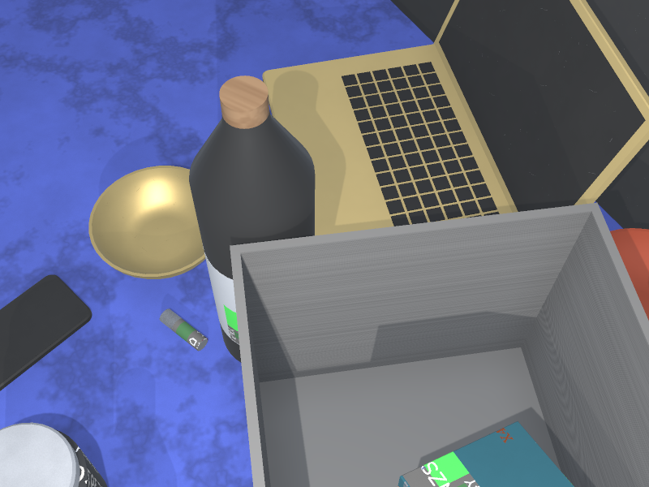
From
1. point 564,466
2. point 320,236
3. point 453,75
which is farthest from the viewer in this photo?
point 453,75

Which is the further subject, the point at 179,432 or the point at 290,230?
the point at 179,432

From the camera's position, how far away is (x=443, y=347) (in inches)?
27.04

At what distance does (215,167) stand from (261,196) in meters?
0.036

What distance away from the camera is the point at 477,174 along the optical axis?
2.674 ft

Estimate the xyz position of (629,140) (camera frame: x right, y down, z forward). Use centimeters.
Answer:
(25.4, -8.6, 63.2)

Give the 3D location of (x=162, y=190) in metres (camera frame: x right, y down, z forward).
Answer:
(-0.169, -0.056, 0.793)

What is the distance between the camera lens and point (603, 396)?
0.549 m

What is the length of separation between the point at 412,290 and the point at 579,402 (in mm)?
157

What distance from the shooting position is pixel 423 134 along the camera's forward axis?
0.845m

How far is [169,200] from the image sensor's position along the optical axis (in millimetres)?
794

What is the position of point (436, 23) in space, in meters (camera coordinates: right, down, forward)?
(0.172, -0.338, 1.167)

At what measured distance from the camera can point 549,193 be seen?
2.395 ft

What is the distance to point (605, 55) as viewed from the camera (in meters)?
0.654

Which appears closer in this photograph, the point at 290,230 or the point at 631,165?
the point at 290,230

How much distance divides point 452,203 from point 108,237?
35.4 cm

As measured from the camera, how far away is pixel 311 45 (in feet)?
3.089

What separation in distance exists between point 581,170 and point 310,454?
350 millimetres

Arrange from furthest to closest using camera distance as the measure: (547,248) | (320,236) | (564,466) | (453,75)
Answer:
(453,75) → (564,466) → (547,248) → (320,236)

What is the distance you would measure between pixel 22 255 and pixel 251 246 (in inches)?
14.19

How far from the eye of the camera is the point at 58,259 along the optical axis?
2.505ft

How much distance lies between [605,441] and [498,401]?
138mm

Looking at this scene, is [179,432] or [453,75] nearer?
[179,432]
